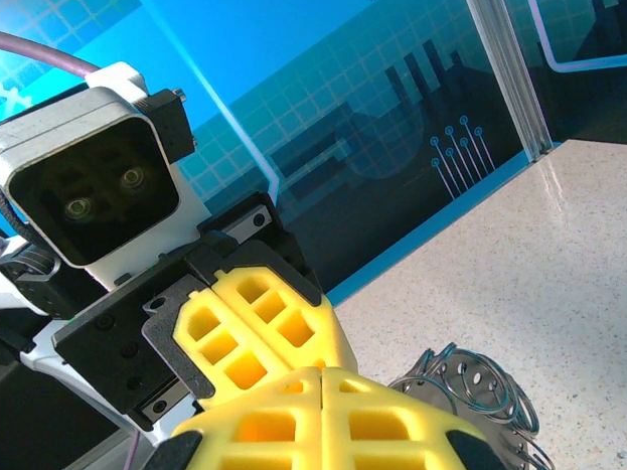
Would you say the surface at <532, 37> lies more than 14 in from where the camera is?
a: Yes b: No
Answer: a: Yes
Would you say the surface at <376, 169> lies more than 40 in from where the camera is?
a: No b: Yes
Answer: a: No
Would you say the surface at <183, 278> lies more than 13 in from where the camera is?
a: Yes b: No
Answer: b: No
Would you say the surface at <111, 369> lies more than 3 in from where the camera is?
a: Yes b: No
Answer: a: Yes
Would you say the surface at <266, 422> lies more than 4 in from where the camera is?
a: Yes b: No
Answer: b: No
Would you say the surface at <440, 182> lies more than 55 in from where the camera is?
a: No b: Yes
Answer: a: No
